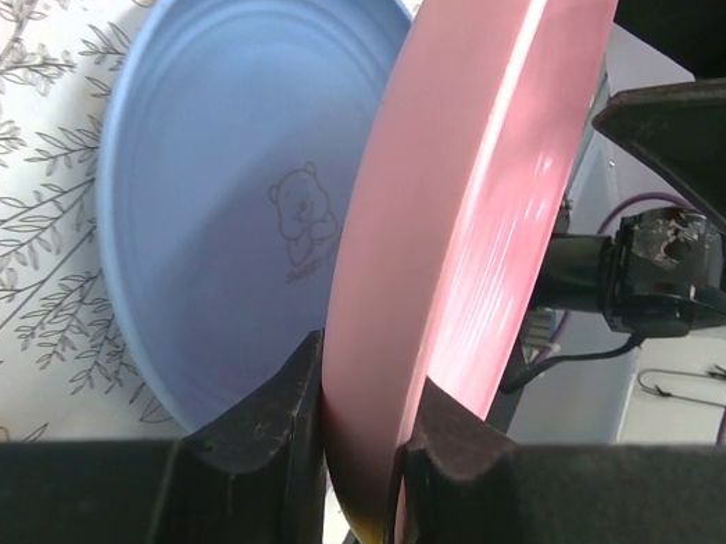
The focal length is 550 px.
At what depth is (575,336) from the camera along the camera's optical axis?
57.2cm

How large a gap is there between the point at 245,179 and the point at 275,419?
14.0 cm

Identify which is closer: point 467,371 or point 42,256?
point 42,256

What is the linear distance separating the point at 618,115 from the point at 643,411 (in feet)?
8.61

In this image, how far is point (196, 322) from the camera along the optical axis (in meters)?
0.19

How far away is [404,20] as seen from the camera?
0.24 m

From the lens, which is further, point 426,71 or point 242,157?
point 242,157

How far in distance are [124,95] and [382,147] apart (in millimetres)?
80

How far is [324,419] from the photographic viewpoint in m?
0.10

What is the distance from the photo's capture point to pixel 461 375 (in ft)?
0.70

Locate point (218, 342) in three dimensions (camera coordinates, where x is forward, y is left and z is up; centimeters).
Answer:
(20.1, 5.4, -2.6)

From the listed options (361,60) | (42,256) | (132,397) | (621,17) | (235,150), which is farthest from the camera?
(361,60)

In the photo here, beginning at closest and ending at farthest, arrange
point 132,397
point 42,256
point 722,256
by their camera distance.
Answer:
point 42,256 → point 132,397 → point 722,256

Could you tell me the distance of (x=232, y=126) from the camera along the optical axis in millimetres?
203

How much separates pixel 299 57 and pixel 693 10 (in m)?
0.16

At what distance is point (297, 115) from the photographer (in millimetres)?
230

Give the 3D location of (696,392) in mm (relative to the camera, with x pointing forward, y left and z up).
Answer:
(2349, -1456, -525)

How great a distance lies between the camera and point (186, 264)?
0.19 m

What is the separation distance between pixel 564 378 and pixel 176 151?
1.656ft

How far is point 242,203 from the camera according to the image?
209 millimetres

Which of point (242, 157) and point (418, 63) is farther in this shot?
point (242, 157)

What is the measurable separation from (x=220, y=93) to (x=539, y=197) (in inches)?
5.40

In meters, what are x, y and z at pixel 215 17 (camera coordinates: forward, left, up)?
(0.184, 0.050, 0.086)
